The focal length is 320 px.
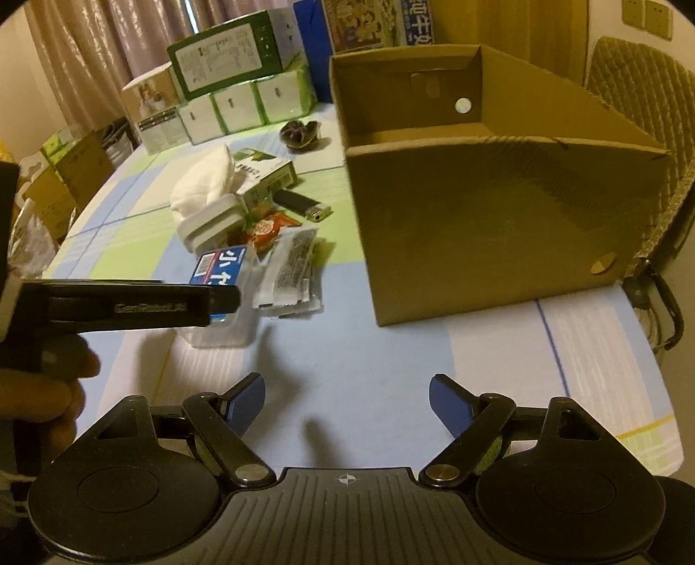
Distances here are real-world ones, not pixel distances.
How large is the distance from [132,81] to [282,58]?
0.366 metres

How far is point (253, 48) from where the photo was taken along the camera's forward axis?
420mm

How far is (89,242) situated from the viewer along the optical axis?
428mm

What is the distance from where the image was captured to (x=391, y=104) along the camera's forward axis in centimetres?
40.1

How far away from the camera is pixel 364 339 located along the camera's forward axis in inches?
9.18

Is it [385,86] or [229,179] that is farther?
[385,86]

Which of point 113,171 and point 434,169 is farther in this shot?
point 113,171

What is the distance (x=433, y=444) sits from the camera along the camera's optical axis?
179mm

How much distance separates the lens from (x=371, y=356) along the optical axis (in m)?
0.224

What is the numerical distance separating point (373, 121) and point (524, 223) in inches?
13.36

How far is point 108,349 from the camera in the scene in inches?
10.51

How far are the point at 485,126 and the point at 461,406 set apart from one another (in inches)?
18.22

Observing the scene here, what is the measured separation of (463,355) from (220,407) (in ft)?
0.551

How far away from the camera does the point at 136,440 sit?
0.060 meters

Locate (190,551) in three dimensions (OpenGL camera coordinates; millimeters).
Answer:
(-24, -38, -34)

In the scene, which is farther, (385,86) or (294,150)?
(294,150)

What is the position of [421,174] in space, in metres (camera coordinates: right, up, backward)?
(0.036, 0.060, -0.143)

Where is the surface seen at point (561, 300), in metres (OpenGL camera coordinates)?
(0.172, 0.001, -0.221)

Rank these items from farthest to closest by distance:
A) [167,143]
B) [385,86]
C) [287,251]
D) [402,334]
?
1. [167,143]
2. [385,86]
3. [287,251]
4. [402,334]

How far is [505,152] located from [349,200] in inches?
8.95

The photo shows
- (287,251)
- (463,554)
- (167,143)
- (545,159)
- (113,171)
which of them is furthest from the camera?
(113,171)

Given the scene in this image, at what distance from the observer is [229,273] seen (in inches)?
9.89

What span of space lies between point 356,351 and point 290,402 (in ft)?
0.191
